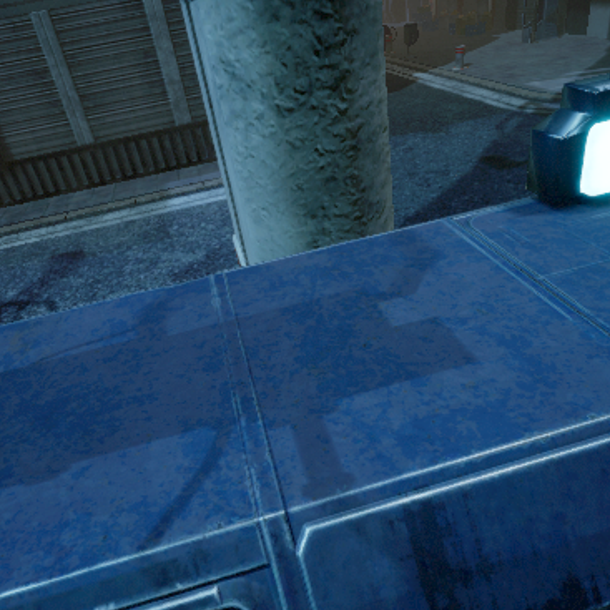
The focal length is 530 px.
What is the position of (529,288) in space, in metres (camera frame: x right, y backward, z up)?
(0.70, -1.66, 0.05)

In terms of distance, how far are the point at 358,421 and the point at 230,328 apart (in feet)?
2.03

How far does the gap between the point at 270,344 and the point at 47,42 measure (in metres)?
10.1

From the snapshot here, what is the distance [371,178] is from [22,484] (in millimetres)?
1969

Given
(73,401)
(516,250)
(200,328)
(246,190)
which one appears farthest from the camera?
(246,190)

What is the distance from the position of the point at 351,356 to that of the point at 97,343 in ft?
2.85

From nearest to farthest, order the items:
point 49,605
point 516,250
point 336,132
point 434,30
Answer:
point 49,605, point 516,250, point 336,132, point 434,30

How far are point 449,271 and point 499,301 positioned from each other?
0.25 metres

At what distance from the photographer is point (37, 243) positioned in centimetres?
864

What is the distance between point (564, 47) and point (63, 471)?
1836 centimetres

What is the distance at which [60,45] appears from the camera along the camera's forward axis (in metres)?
9.55

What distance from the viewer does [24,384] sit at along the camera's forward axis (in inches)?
63.7

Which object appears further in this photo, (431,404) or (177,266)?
(177,266)

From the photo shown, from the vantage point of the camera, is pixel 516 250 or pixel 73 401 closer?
pixel 73 401

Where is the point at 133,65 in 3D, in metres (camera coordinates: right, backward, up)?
(-3.11, -9.95, 4.30)

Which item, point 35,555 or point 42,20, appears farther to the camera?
point 42,20

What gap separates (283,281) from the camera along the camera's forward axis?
1.94 meters

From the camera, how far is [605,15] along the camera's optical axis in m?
15.9

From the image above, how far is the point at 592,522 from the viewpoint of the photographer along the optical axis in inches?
44.6

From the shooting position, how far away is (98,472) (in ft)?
4.09

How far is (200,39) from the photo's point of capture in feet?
8.70

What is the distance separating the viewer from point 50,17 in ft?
30.6

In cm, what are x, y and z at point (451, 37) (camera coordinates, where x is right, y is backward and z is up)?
(560, -2121, 1016)
